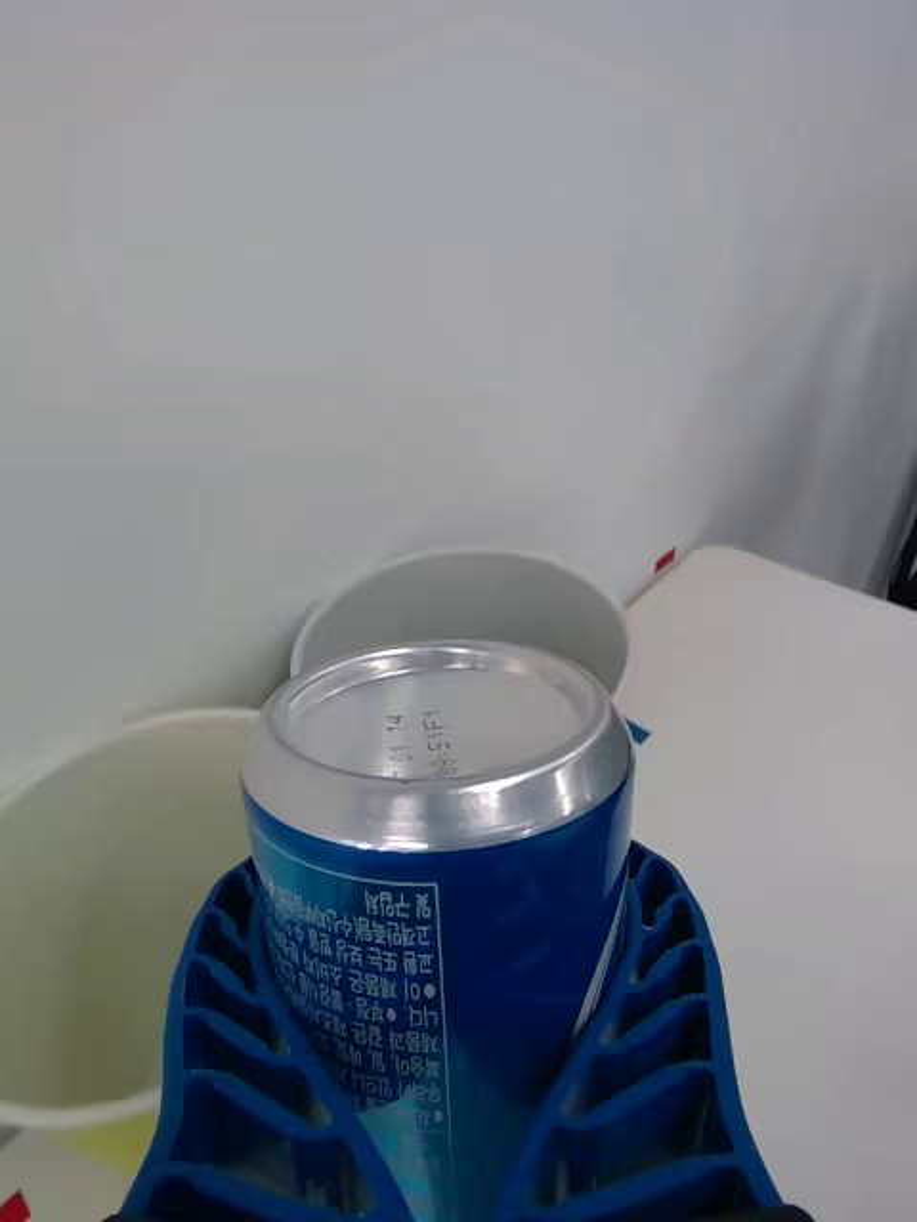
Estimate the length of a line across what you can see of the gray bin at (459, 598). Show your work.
Actual size ≈ 19.9 cm
Edge pixels: (314, 610), (623, 623)
Size in pixels = √((623 − 314)² + (623 − 610)²) = 309 px
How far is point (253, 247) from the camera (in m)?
0.38
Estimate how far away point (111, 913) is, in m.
0.44
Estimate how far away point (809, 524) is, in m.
1.16
